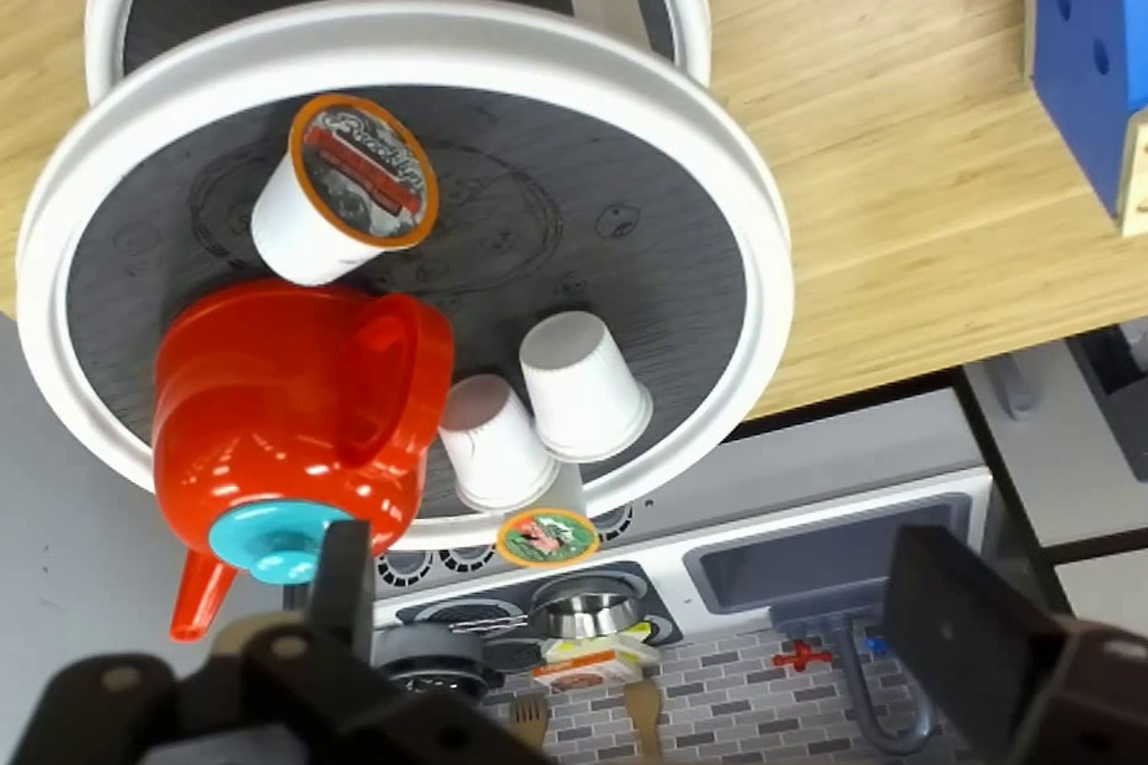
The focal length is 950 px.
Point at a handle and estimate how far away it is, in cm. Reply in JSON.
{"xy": [399, 352], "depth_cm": 31.4}
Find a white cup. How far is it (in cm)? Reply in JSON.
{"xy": [594, 407], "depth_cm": 36.3}
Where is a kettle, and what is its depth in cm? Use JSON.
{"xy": [300, 372], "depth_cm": 32.7}
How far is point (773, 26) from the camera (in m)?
0.467
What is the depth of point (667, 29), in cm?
43.4
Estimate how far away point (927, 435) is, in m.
0.877
